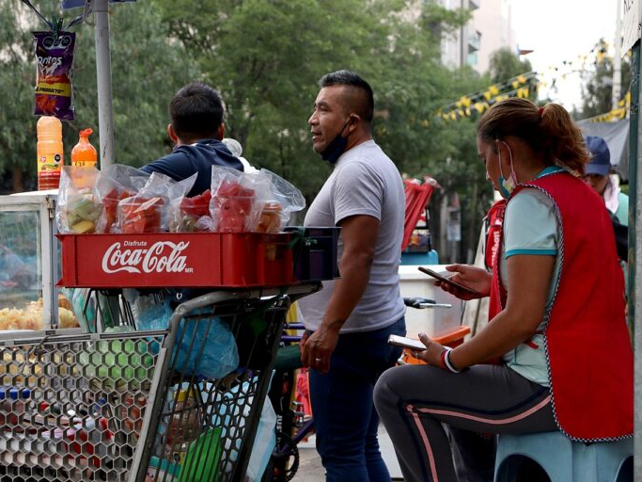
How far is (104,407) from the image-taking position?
2.57 meters

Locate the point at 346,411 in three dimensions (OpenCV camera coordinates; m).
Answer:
(0.09, 0.64, 3.63)

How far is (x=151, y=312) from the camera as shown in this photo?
112 inches

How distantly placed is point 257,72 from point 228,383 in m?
20.7

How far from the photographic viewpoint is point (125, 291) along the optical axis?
2.86m

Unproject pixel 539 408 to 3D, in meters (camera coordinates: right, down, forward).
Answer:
(0.63, 0.49, 2.82)

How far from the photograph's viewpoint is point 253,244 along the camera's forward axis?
103 inches

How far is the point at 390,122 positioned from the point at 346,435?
2485cm

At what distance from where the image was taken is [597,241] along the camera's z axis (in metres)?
2.82

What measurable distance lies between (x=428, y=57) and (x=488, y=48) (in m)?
38.4

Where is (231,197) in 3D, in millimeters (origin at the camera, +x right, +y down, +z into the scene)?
(-242, -118, 2627)

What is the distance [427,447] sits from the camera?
2.97m

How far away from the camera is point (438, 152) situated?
3006 centimetres

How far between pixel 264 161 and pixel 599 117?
8149mm

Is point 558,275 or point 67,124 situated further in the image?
point 67,124

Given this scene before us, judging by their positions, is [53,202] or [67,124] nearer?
[53,202]

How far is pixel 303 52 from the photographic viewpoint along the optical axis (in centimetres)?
2233

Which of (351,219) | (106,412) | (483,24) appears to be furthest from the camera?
(483,24)

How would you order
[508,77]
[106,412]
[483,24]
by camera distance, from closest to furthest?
[106,412], [508,77], [483,24]

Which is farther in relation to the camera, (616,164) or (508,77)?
(508,77)

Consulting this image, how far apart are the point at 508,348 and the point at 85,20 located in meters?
2.74

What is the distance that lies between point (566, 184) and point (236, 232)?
1036mm

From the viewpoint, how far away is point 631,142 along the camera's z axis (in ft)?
10.2
